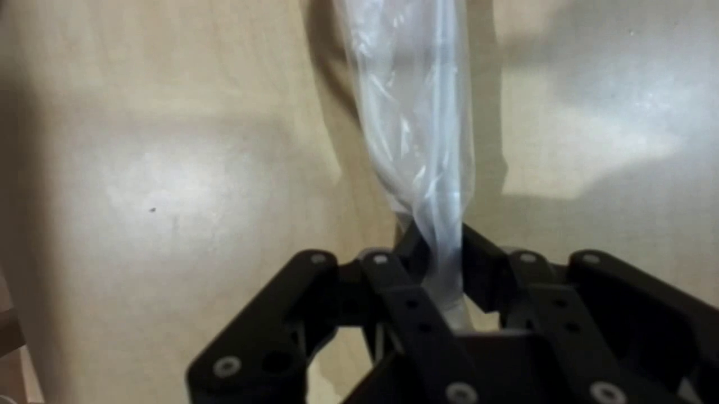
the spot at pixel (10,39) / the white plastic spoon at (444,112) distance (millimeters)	197
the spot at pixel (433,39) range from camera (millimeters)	150
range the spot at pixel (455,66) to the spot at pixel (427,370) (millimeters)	113
